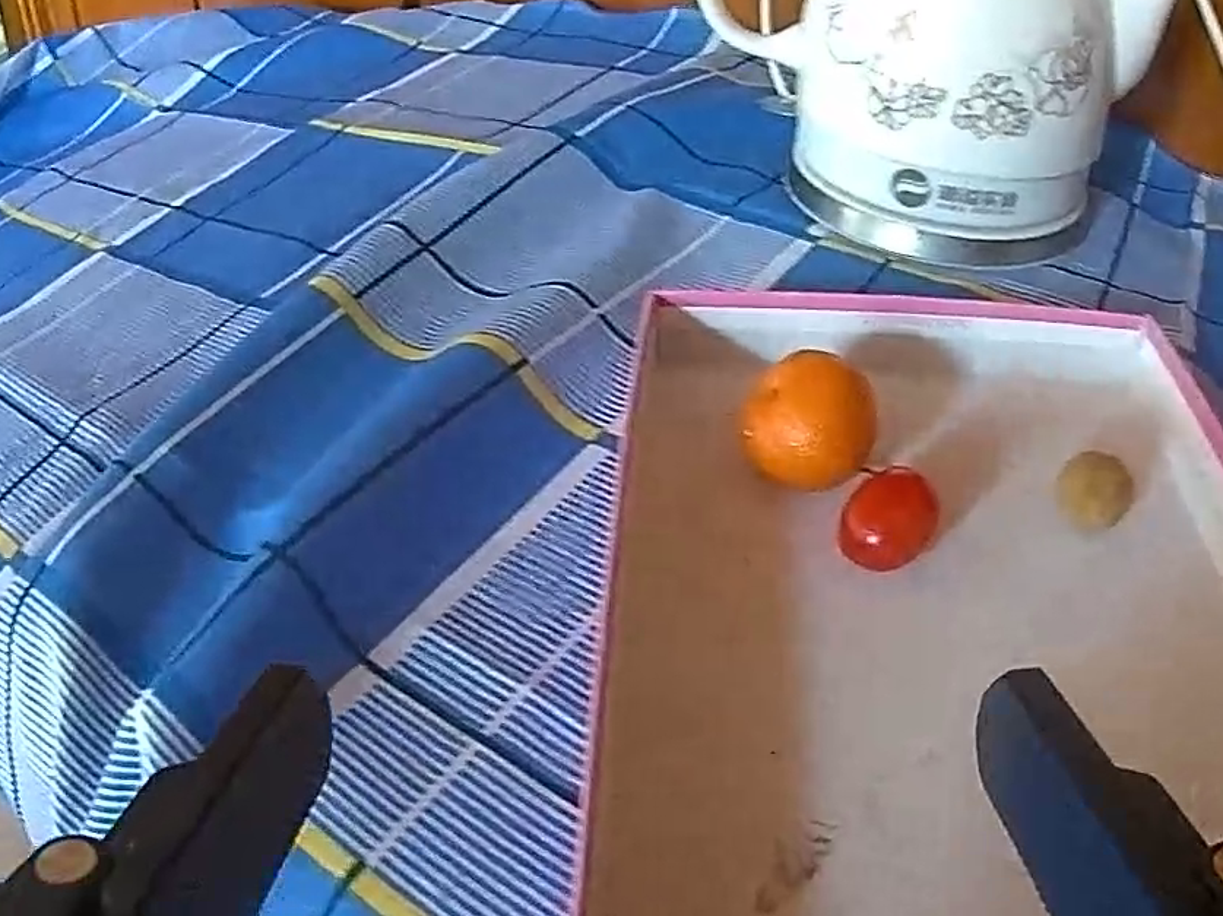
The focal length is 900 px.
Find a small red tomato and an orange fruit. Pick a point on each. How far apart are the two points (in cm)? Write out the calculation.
Small red tomato: pixel (890, 516), depth ≈ 23.8 cm
Orange fruit: pixel (808, 417), depth ≈ 25.2 cm
Gap across the image ≈ 3.4 cm
Depth gap = 25.2 - 23.8 = 1.4 cm
Total distance = sqrt(gap across the image^2 + depth gap^2) = sqrt(3.4^2 + 1.4^2) = 3.7 cm
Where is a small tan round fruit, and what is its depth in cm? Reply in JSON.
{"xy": [1093, 484], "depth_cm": 25.2}
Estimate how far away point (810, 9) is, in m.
0.376
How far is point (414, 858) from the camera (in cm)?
18.4
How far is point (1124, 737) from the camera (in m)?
0.201
